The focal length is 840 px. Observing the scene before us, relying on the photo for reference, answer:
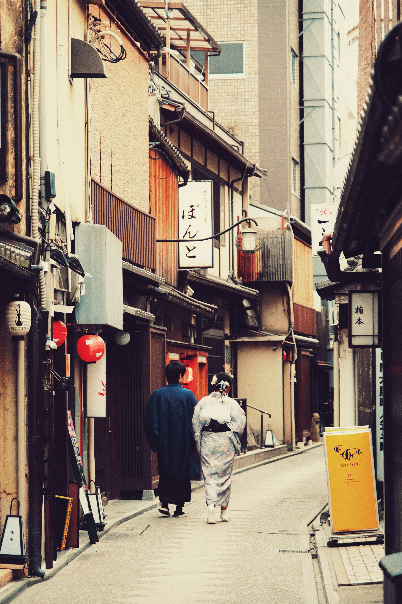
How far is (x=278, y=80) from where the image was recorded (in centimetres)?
3366

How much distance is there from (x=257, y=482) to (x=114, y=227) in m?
6.83

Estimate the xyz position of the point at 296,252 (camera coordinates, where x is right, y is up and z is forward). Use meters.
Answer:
(3.52, 1.83, 31.12)

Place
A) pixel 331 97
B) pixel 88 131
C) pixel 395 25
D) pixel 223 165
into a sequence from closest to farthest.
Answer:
pixel 395 25, pixel 88 131, pixel 223 165, pixel 331 97

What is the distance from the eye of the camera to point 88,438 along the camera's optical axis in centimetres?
1231

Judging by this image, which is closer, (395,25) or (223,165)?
(395,25)

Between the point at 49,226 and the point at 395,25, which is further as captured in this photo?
the point at 49,226

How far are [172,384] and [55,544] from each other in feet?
13.7

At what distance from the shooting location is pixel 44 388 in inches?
349

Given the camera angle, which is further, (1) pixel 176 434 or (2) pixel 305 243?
(2) pixel 305 243

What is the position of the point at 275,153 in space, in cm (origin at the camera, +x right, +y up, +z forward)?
(300, 594, 3381)

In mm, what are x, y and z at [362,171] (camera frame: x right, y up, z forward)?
(1080, 871, 5633)

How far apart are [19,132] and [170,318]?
11.0m

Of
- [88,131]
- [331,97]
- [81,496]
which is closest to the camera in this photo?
[81,496]

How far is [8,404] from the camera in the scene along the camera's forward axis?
8328 mm

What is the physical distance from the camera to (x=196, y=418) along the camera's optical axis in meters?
12.5

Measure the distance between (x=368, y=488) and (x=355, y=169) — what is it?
505 cm

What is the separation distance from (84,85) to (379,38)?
15.0 ft

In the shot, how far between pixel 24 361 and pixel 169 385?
4.63m

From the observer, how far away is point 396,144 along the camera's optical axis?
12.3 ft

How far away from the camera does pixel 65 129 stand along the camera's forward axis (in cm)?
1099

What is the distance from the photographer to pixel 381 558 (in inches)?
229

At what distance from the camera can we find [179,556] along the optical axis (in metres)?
9.42
